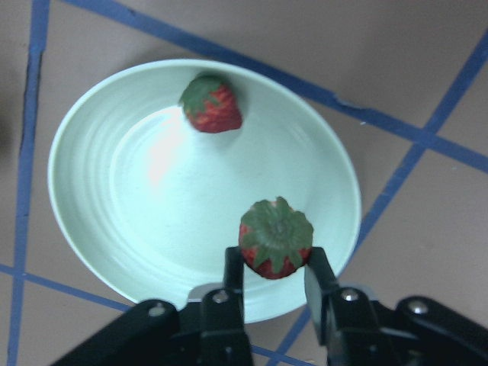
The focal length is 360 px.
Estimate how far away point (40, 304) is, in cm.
32.0
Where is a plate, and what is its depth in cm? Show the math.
Pixel: (115, 198)
Edges: (52, 209), (344, 147)
Span in the image = √((344 − 52)² + (209 − 147)²) = 299 px
True span ≈ 18.8 cm
Distance = focal length × true span ÷ span in the image = 360 × 18.8 ÷ 299 = 22.6 cm
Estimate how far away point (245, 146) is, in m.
0.225
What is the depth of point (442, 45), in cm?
19.7
